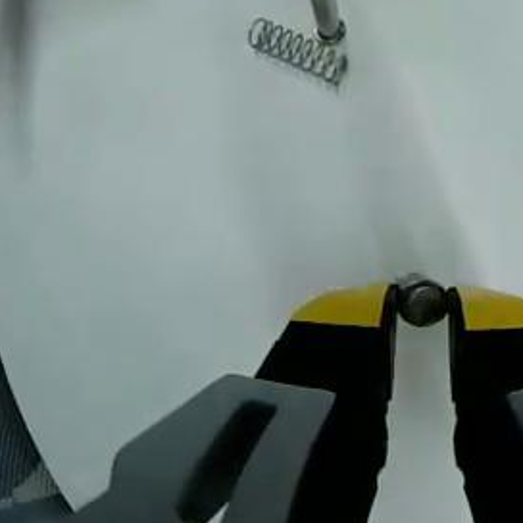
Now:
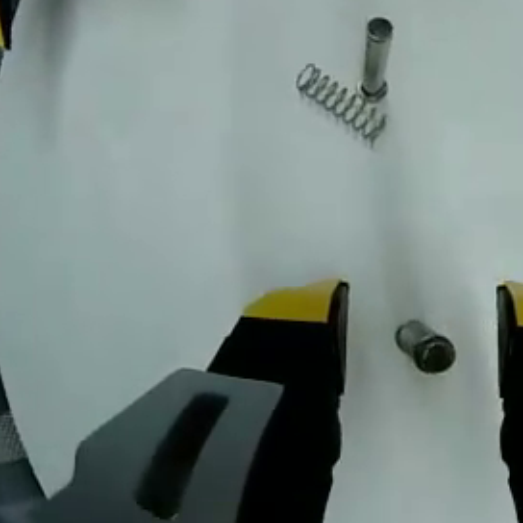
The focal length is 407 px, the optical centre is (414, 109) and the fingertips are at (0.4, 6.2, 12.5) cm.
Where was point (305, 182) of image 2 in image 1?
[272, 140]
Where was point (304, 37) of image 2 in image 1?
out of view
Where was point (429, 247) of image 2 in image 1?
[415, 187]
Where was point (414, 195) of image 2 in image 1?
[390, 133]
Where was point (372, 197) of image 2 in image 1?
[344, 143]
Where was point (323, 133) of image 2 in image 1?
[287, 85]
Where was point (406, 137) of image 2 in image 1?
[372, 74]
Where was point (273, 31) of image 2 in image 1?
out of view
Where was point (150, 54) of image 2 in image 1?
[110, 49]
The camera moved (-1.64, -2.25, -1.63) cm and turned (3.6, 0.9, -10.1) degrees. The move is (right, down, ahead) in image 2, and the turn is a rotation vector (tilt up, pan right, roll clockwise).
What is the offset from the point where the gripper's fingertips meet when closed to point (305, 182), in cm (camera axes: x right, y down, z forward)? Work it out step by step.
In image 1: (272, 140)
Lens distortion: small
With the camera's turn undone = (272, 140) rotated by (-3.6, -0.9, 10.1) degrees = (259, 140)
Disparity in x = 259 − 305 = -46 px
Pixels from centre = 259 − 414 = -155 px
Depth = (focal length × move right − pixels from centre × move ahead) ÷ disparity = (407 × (-1.64) − (-155) × (-1.63)) ÷ (-46) = (-667.48 − 252.65) ÷ (-46) = -920.13 ÷ (-46) = 20.0 cm
Right of the camera ≈ -5.6 cm
Down from the camera ≈ 3.7 cm
Offset = (right, down, depth) − fingertips = (-5.6, 3.7, 20.0) − (0.4, 6.2, 12.5) = (-6.0, -2.5, 7.5) cm
Would closing now pinch that exact spot? no
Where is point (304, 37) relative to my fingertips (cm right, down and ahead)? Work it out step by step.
In image 1: out of view, so can't triangulate
Estimated depth ≈ 23.1 cm
Right of the camera ≈ -6.5 cm
Down from the camera ≈ -4.2 cm
Offset = (right, down, depth) − fingertips = (-6.5, -4.2, 23.1) − (0.4, 6.2, 12.5) = (-6.9, -10.4, 10.6) cm
Would closing now pinch that exact spot? no
